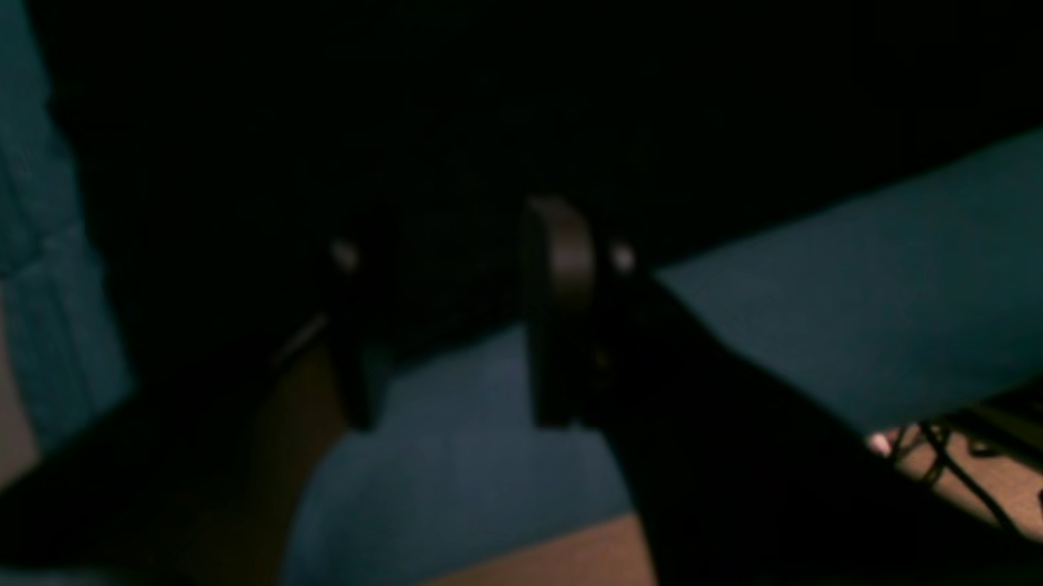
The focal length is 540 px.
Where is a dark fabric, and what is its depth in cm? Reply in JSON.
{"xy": [710, 72], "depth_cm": 15.6}
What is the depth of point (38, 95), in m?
0.24
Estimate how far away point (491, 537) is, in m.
0.18
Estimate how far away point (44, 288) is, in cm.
23.1
